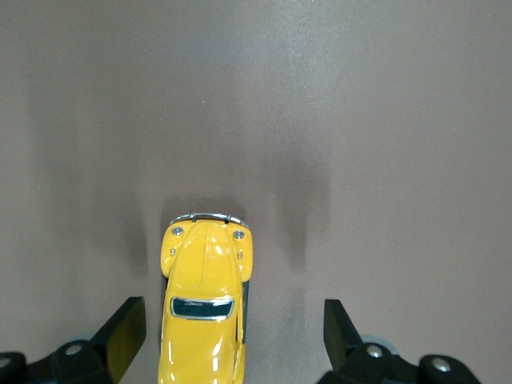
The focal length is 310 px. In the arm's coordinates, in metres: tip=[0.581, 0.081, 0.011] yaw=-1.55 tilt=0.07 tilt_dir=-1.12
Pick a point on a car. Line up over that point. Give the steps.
Car: at (206, 247)
Going straight down, the gripper lands at: (237, 305)
Offset right in the image ~ -0.014 m
Offset up in the image ~ 0.034 m
Image right, in the arm's axes = (cos(yaw), sin(yaw)) = (cos(-1.55), sin(-1.55)) = (0.021, -1.000)
Image up, in the arm's axes = (-sin(yaw), cos(yaw)) = (1.000, 0.021)
Move = offset right * image right + offset up * image up = -0.014 * (0.021, -1.000) + 0.034 * (1.000, 0.021) = (0.034, 0.015) m
Target = tip + move = (0.581, 0.081) + (0.034, 0.015) = (0.615, 0.096) m
Distance to move = sqrt(0.034**2 + 0.015**2) = 0.037 m
Lined up before moving (within 0.02 m)? 0.037 >= 0.02, so no
